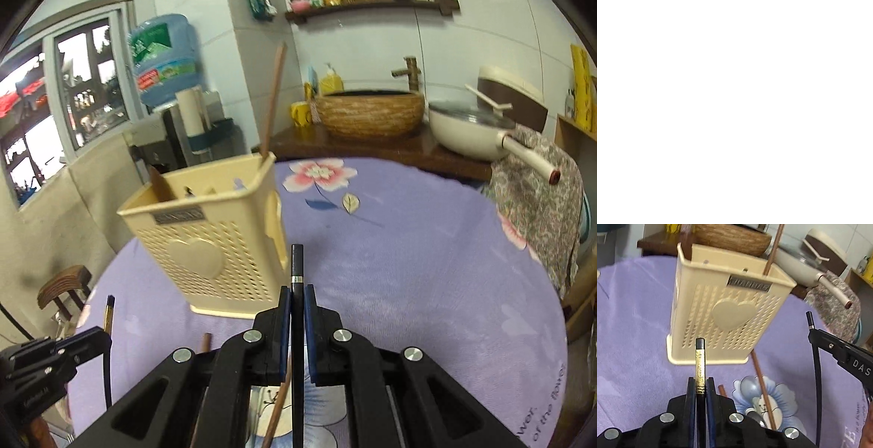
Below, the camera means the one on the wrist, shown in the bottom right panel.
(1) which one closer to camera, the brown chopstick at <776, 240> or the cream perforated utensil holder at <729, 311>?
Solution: The cream perforated utensil holder
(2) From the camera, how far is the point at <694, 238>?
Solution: 85 centimeters
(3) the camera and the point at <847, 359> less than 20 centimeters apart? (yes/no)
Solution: Yes
